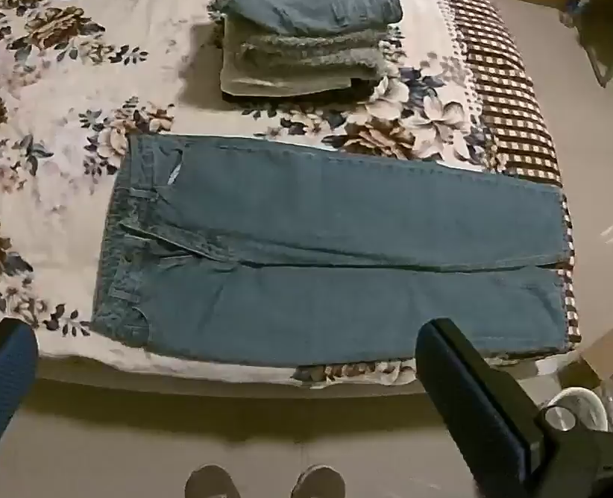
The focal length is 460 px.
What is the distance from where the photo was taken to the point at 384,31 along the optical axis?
2.451 feet

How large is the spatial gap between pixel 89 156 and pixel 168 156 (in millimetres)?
156

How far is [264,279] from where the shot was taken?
0.753 meters

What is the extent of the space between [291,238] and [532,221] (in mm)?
481

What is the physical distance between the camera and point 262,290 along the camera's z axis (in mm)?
747

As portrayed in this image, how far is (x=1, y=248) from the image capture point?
0.705 m

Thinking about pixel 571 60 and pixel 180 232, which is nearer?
pixel 180 232

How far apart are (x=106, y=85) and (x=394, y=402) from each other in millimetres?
1043

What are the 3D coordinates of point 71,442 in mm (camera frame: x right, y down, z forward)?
(-572, 515, 1002)

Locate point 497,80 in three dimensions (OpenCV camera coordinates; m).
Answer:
(0.460, -0.376, 0.974)

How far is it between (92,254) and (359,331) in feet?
1.532

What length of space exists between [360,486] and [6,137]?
116.7 cm

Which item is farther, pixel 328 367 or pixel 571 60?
pixel 571 60

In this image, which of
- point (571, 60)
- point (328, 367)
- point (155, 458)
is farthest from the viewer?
point (571, 60)

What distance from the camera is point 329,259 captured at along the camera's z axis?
0.771m

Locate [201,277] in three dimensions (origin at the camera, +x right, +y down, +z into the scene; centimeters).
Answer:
(-16.9, 4.8, 74.2)

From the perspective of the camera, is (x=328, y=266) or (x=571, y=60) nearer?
(x=328, y=266)

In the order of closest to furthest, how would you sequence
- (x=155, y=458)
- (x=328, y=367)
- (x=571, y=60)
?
(x=328, y=367) → (x=155, y=458) → (x=571, y=60)

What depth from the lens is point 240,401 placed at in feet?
3.651

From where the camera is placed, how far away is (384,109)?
0.892 m

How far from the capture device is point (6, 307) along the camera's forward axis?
684 mm

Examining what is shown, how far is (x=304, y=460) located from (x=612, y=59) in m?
2.335

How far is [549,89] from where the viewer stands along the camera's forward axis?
5.781ft
